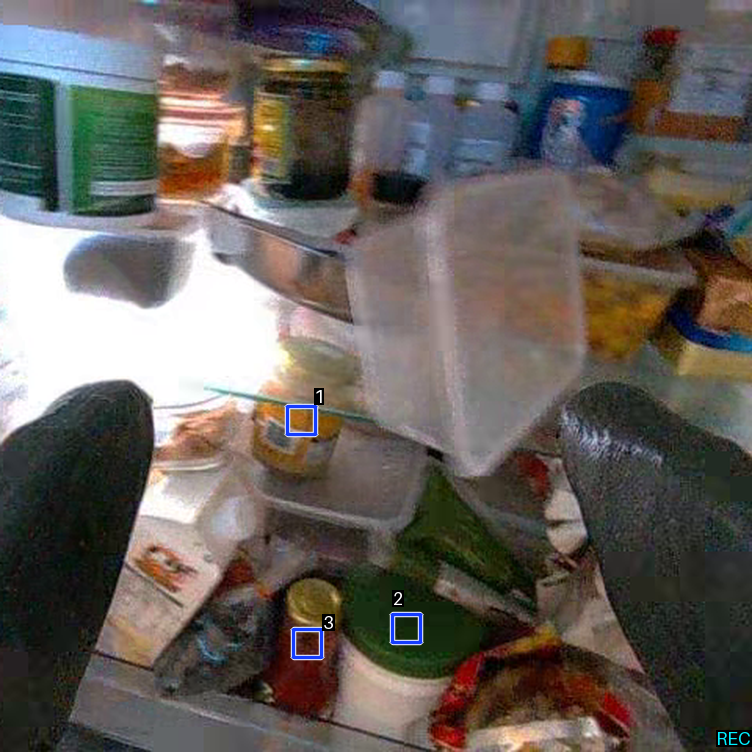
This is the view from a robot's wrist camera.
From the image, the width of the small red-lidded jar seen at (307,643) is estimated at 1.6 inches.
